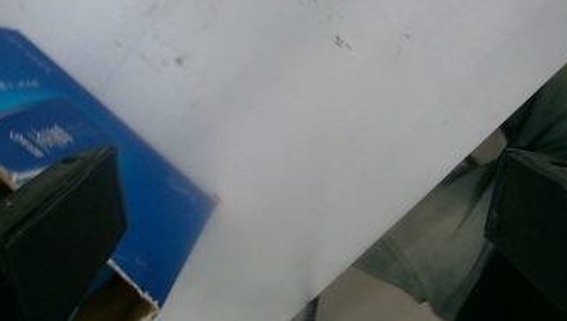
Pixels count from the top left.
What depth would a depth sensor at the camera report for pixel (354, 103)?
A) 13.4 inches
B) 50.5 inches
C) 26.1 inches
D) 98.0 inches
A
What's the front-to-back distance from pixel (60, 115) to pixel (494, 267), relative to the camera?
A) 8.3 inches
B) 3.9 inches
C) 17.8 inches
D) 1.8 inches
A
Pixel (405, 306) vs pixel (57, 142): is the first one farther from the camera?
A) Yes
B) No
A
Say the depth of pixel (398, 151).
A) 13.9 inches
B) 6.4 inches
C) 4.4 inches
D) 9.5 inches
A
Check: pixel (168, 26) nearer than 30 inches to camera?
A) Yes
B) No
A
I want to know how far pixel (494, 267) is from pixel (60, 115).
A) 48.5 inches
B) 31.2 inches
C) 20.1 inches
C
